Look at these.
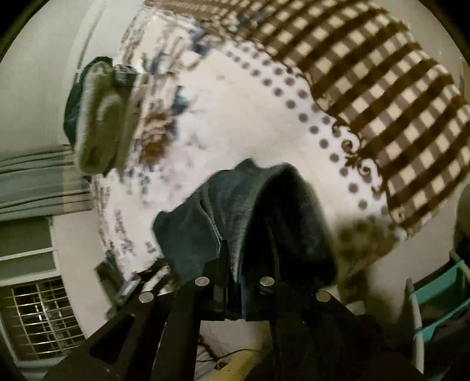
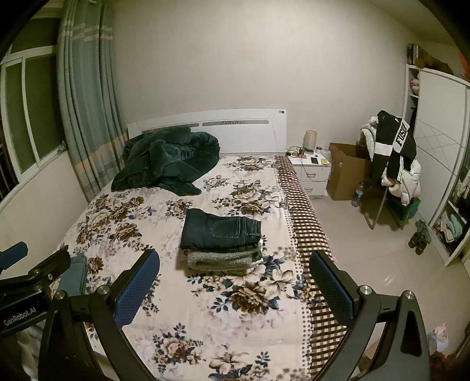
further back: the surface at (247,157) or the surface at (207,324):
The surface at (247,157)
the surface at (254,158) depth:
176 centimetres
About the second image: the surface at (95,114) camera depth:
128 centimetres
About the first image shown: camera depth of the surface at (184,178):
34 centimetres
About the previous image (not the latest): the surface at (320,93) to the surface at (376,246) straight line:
19 centimetres
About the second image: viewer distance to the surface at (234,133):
180 centimetres
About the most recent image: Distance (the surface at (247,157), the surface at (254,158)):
7 centimetres
